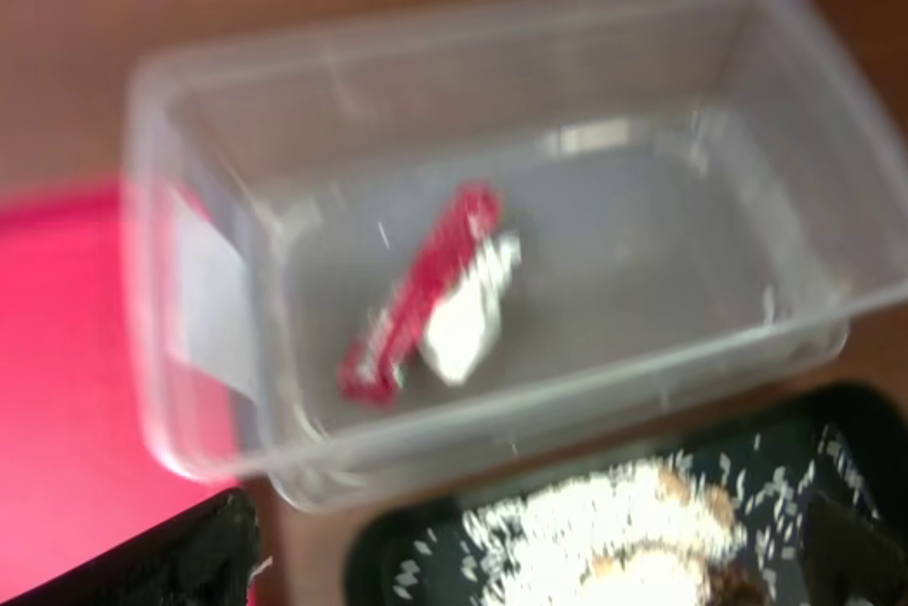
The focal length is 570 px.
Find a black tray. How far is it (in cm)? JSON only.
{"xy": [778, 436], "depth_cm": 29.5}
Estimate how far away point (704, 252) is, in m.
0.34
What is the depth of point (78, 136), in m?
0.35
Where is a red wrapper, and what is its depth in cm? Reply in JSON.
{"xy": [377, 356], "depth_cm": 26.0}
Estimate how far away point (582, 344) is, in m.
0.31
